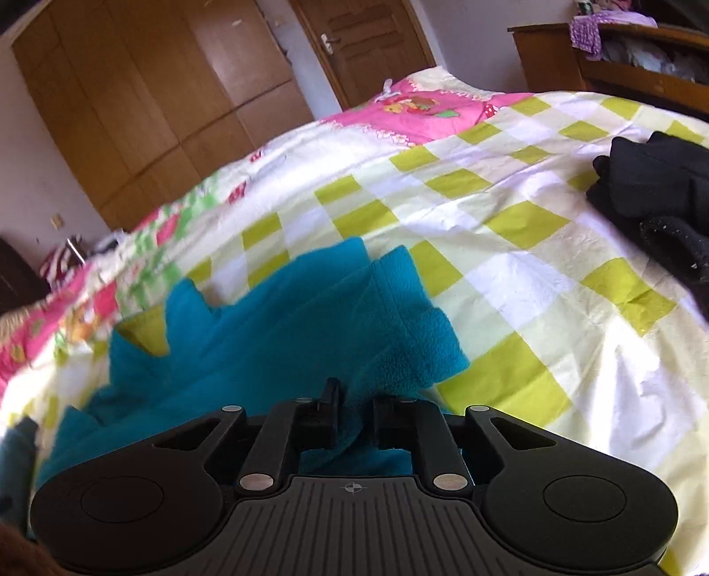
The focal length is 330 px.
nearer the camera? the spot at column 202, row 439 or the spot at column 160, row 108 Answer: The spot at column 202, row 439 is nearer.
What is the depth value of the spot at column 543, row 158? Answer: It's roughly 30.1 cm from the lens.
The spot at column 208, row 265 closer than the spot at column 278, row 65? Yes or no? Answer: yes
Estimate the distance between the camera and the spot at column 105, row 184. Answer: I'd say 170.3 cm.
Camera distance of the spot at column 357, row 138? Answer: It's roughly 44.5 cm from the lens.
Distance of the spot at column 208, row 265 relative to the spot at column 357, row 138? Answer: It's about 27.9 cm.
